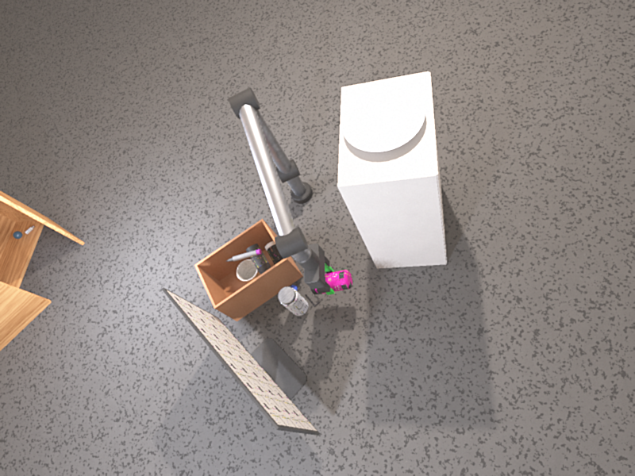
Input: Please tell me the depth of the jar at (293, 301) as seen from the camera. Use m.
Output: 1.46 m
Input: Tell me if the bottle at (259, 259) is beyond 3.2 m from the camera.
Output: no
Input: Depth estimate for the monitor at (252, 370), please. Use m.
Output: 1.30 m
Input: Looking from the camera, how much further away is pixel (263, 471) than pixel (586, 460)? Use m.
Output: 0.23 m
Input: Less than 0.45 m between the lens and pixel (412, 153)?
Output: no
